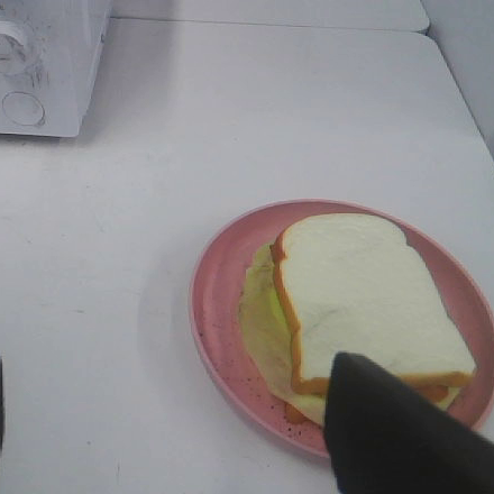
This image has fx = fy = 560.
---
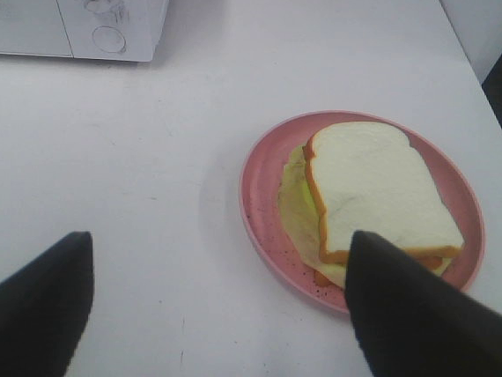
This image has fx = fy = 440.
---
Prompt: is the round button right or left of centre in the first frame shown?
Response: left

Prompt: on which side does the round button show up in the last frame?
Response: left

